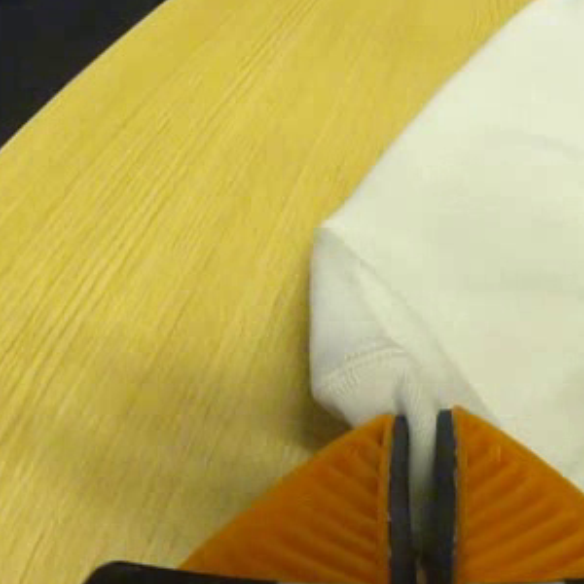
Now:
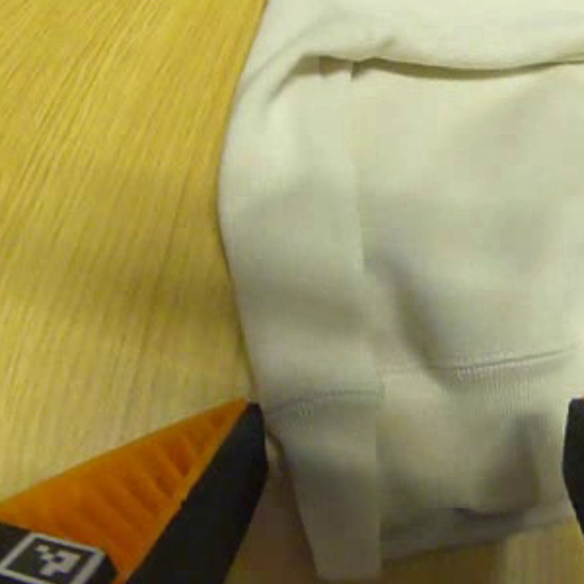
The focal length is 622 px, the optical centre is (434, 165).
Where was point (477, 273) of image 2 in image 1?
out of view
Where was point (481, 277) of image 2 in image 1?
out of view
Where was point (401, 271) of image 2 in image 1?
out of view
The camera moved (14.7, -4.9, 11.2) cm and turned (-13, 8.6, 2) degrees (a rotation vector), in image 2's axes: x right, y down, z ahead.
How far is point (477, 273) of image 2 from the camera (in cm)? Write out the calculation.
Match in image 1: out of view, so can't triangulate
Estimated depth ≈ 17.1 cm
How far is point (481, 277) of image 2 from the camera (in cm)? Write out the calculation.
Match in image 1: out of view, so can't triangulate
Estimated depth ≈ 17.1 cm
